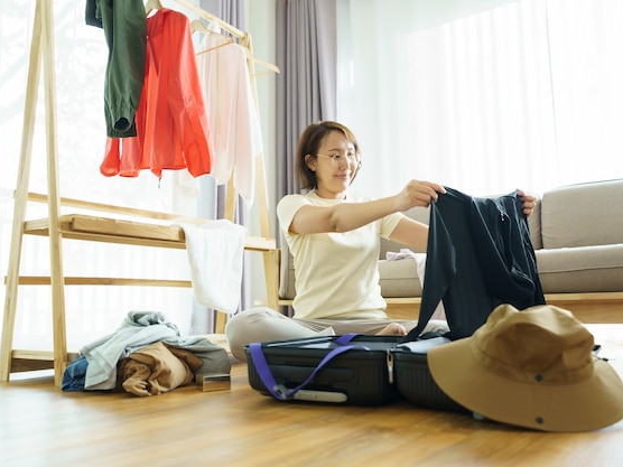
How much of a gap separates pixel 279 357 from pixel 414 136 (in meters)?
2.71

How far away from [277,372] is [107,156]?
4.67 ft

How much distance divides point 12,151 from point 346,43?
2380mm

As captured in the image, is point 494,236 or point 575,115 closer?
point 494,236

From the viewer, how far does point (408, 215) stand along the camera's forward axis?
11.1 feet

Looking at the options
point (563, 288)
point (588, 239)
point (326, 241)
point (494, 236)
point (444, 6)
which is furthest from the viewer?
point (444, 6)

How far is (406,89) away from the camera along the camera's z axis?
12.6 feet

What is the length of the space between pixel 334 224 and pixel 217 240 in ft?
2.40

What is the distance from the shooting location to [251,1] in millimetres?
4343

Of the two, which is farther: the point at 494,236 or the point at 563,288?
the point at 563,288

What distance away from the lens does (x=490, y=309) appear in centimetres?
144

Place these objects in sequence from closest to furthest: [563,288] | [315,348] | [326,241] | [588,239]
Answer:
[315,348] < [326,241] < [563,288] < [588,239]

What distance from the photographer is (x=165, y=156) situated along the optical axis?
2.30 meters

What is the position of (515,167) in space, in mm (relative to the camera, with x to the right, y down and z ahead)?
(1163, -376, 3393)

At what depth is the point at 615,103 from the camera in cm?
311

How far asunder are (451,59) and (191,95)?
196cm

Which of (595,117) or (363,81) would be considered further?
(363,81)

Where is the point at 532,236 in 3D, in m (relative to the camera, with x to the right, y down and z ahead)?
(1.12, 0.02, 3.01)

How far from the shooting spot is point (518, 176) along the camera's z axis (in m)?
3.39

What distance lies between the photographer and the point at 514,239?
1.55 meters

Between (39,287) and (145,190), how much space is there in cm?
78

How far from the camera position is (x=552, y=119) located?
130 inches

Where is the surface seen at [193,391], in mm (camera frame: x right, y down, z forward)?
(-308, 411, 1566)
